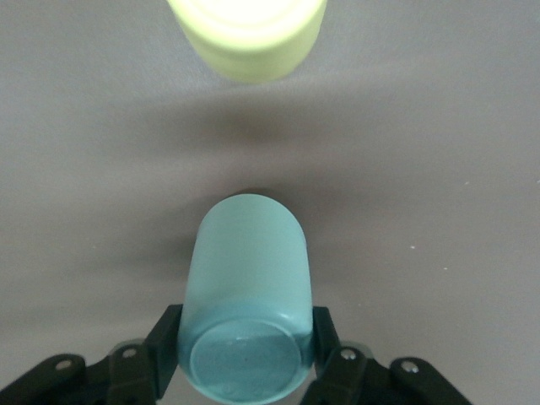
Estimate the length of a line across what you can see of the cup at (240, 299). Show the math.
Real size: about 5.6 cm
Endpoints: (185, 299), (310, 299)
Size in the image = 310 - 185 = 125 px
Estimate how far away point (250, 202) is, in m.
0.196
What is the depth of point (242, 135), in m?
0.199
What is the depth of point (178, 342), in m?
0.134
